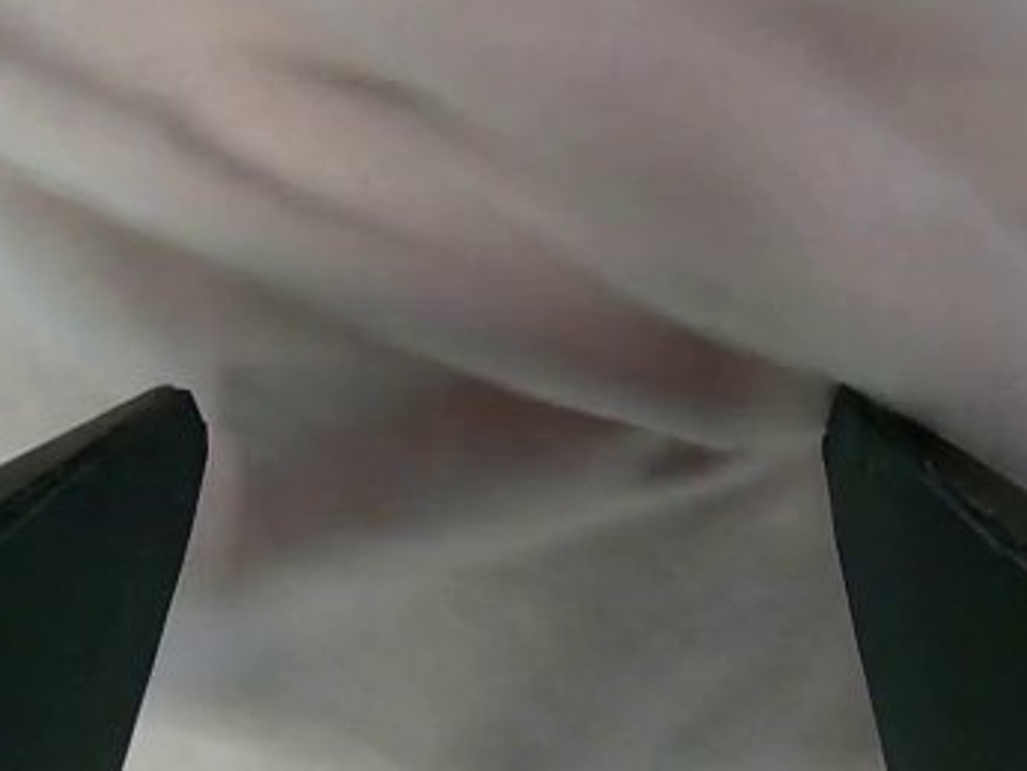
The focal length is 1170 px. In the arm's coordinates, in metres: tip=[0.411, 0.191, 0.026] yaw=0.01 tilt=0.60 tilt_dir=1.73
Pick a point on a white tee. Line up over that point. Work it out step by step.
White tee: at (510, 25)
Going straight down, the gripper lands at: (520, 392)
Error right in the image ≈ -0.002 m
Error up in the image ≈ 0.048 m
Image right, in the arm's axes = (cos(yaw), sin(yaw)) = (cos(0.01), sin(0.01)) = (1.000, 0.010)
Image up, in the arm's axes = (-sin(yaw), cos(yaw)) = (-0.010, 1.000)
Move = error right × image right + error up × image up = -0.002 × (1.000, 0.010) + 0.048 × (-0.010, 1.000) = (-0.002, 0.048) m
New position = tip + move = (0.411, 0.191) + (-0.002, 0.048) = (0.409, 0.239) m
Distance to move = √((-0.002)² + 0.048²) = 0.048 m
Lined up already (within 0.02 m)? 0.048 ≥ 0.02, so no
